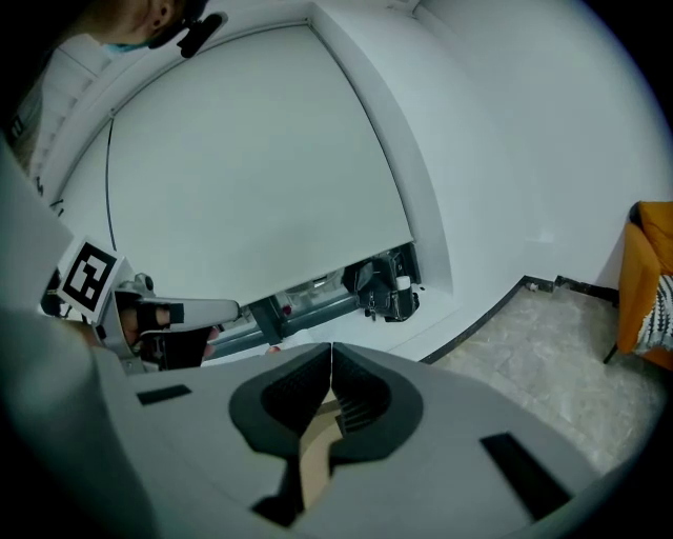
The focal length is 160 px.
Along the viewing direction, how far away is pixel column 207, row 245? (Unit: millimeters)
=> ~606mm
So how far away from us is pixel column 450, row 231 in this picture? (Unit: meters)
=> ~0.600m
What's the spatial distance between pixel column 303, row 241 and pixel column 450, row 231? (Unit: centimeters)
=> ~65.2cm
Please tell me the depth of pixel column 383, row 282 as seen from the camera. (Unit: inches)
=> ~27.5in
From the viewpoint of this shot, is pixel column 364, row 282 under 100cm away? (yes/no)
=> Yes
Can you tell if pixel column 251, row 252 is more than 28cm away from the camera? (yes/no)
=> Yes
